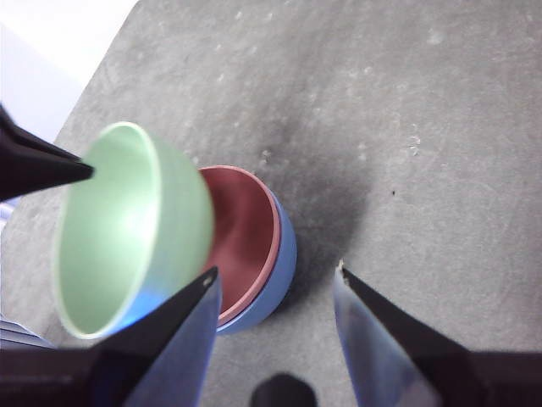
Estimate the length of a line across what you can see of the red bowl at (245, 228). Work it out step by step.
Physical size ≈ 13.4 cm
Edge pixels: (246, 172), (253, 325)
Size in the image = √((253 − 246)² + (325 − 172)²) = 153 px
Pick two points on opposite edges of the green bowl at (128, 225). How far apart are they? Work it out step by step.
Physical size ≈ 13.8 cm
Edge pixels: (84, 338), (172, 148)
Size in the image = √((172 − 84)² + (338 − 148)²) = 209 px
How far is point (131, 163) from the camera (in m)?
0.313
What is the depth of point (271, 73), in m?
0.534
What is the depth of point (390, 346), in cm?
8.4
